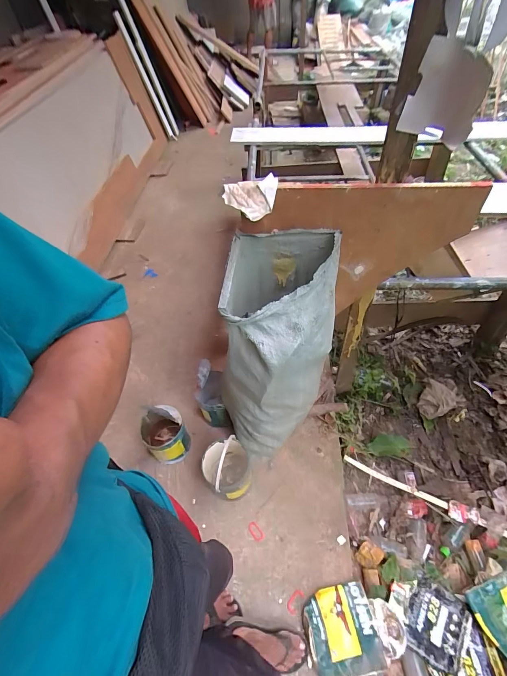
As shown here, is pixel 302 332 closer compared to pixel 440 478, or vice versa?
pixel 302 332

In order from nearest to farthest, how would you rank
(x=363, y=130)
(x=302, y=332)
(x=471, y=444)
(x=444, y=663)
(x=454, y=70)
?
(x=454, y=70)
(x=302, y=332)
(x=444, y=663)
(x=471, y=444)
(x=363, y=130)

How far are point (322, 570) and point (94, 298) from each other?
118.6 centimetres

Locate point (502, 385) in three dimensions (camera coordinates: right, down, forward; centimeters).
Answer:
(118.9, 22.8, 154.1)

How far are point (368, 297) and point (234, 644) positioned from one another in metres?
0.941

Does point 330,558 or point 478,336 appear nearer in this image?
point 330,558

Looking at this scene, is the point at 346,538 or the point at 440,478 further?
the point at 440,478

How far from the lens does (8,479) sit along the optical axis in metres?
0.103

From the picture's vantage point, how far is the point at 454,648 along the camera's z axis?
1.030 meters

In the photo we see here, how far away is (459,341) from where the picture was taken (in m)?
1.703

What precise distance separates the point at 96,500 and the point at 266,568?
1.003 metres

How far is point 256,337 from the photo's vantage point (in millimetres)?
852

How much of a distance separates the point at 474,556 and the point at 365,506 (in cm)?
39.4

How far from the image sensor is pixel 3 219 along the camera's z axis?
0.228m

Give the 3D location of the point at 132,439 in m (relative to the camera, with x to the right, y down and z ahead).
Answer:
(-0.524, 0.438, 1.399)

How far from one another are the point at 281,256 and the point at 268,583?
1.053m

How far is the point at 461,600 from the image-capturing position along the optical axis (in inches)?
43.78

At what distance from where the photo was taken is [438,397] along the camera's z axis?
57.98 inches

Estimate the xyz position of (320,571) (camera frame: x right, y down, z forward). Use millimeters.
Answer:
(222, 771, 1067)

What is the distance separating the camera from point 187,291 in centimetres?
190.7

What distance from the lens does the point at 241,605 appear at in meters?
1.013

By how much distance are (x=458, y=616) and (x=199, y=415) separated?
1158 millimetres

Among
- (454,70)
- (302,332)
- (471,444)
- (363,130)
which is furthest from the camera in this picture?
(363,130)
